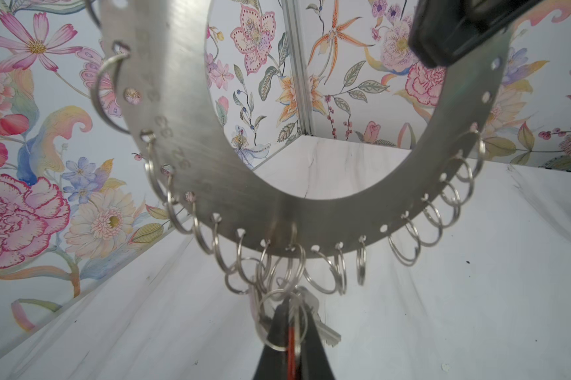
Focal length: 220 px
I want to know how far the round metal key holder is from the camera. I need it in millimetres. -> 68 mm.
